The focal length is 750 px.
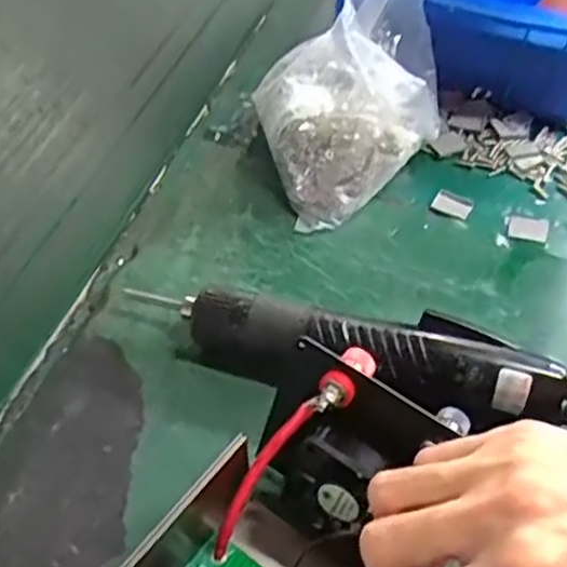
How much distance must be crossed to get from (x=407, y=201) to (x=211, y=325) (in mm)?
169

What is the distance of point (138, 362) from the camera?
15.98 inches

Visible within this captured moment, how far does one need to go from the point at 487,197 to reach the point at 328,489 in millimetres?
258

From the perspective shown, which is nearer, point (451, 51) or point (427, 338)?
point (427, 338)

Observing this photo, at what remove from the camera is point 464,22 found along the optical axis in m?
0.49

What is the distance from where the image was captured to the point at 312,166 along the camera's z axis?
1.494 feet

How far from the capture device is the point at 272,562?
1.118ft

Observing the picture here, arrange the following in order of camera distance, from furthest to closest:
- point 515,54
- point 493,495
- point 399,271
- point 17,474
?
point 515,54
point 399,271
point 17,474
point 493,495

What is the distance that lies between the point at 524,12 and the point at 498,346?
0.23m

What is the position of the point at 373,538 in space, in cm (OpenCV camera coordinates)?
(3.1, 8.7, 25.0)

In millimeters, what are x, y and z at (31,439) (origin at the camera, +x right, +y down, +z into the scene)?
(-126, 78, 378)

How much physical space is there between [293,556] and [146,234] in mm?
211

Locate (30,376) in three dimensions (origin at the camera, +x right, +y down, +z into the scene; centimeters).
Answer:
(-13.4, 4.9, 40.2)

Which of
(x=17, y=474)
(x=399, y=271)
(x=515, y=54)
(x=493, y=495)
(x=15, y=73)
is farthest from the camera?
(x=15, y=73)

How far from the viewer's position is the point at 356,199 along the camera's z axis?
1.530 ft

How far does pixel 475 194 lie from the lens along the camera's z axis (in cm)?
49.4

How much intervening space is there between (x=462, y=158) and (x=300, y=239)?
5.27 inches

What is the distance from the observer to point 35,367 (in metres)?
0.40

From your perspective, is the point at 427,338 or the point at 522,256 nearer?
the point at 427,338

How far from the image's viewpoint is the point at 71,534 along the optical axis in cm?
34.9

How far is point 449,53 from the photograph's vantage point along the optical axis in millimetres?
508

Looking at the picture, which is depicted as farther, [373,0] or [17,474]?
[373,0]

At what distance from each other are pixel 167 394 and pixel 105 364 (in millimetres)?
39
